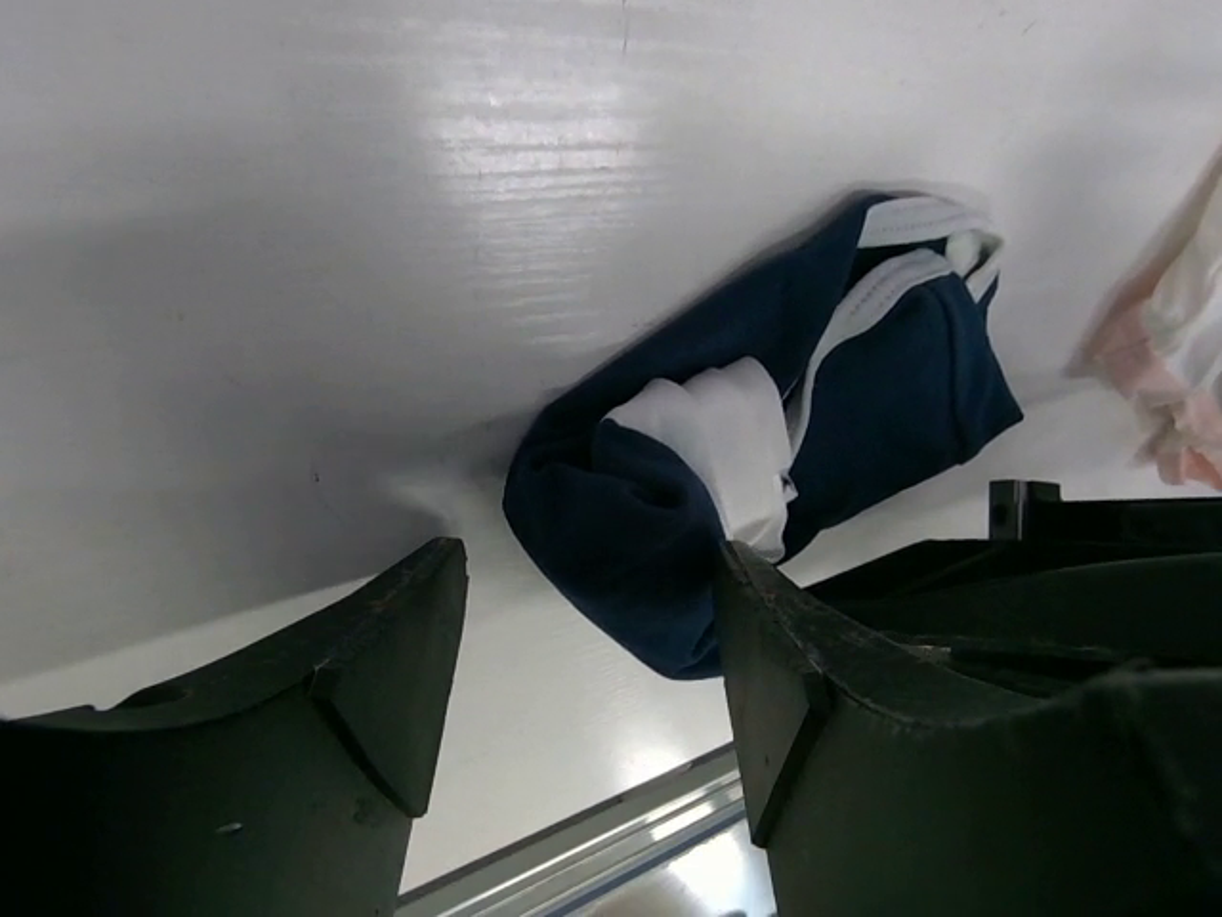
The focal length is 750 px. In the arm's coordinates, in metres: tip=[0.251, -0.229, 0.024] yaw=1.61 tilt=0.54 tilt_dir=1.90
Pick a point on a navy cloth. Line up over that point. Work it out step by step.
Navy cloth: at (608, 511)
Spot straight below the gripper: (587, 550)
Gap right in the picture ≈ 0.003 m
Gap up in the picture ≈ 0.013 m
Picture right, in the arm's axes = (cos(yaw), sin(yaw)) = (cos(1.61), sin(1.61)) = (-0.039, 0.999)
Picture up, in the arm's axes = (-sin(yaw), cos(yaw)) = (-0.999, -0.039)
Move = gap right * picture right + gap up * picture up = 0.003 * (-0.039, 0.999) + 0.013 * (-0.999, -0.039) = (-0.013, 0.002) m
New position = tip + move = (0.251, -0.229) + (-0.013, 0.002) = (0.238, -0.227) m
Length of the move = sqrt((-0.013)^2 + 0.002^2) = 0.013 m
Lined up to begin with (within 0.02 m)? 0.013 < 0.02, so yes
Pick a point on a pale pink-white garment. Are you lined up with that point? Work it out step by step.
Pale pink-white garment: at (1156, 344)
Spot straight below the gripper: (587, 550)
Gap right in the picture ≈ 0.198 m
Gap up in the picture ≈ -0.016 m, ignoring height (the point only appears above the landing spot because of the viewpoint)
Picture right, in the arm's axes = (cos(yaw), sin(yaw)) = (cos(1.61), sin(1.61)) = (-0.039, 0.999)
Picture up, in the arm's axes = (-sin(yaw), cos(yaw)) = (-0.999, -0.039)
Move = gap right * picture right + gap up * picture up = 0.198 * (-0.039, 0.999) + (-0.016) * (-0.999, -0.039) = (0.008, 0.198) m
New position = tip + move = (0.251, -0.229) + (0.008, 0.198) = (0.259, -0.031) m
Length of the move = sqrt(0.008^2 + 0.198^2) = 0.198 m
Lined up (within 0.02 m)? 0.198 >= 0.02, so no
